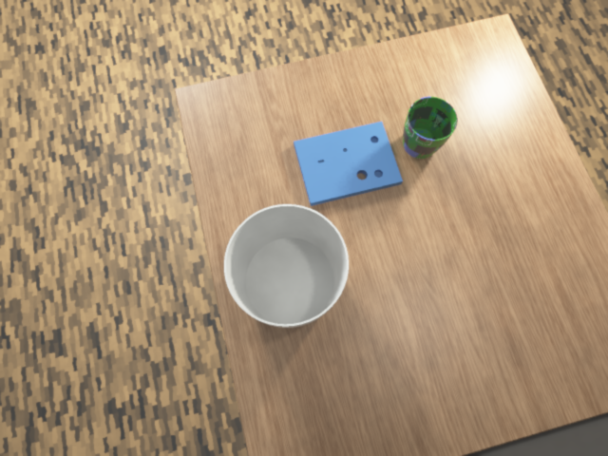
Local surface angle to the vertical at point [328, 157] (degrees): 89
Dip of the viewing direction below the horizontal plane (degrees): 73
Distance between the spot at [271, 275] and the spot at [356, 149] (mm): 273
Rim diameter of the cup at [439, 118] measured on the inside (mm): 80
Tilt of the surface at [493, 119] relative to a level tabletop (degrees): 0
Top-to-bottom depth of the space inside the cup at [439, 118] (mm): 85
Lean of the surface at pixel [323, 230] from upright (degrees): 4
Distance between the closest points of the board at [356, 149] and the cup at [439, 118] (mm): 24
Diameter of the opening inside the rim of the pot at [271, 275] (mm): 167
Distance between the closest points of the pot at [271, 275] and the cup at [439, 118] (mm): 224
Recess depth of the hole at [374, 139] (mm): 8
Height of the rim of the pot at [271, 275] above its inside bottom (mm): 129
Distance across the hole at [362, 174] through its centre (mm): 19
